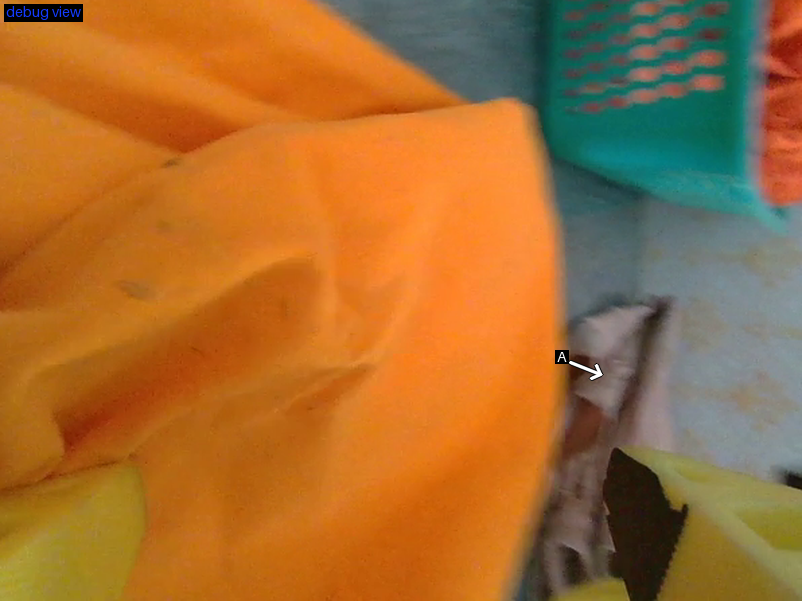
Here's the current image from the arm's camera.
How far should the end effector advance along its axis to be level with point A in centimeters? 21.0
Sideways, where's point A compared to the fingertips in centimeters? 14.6 right
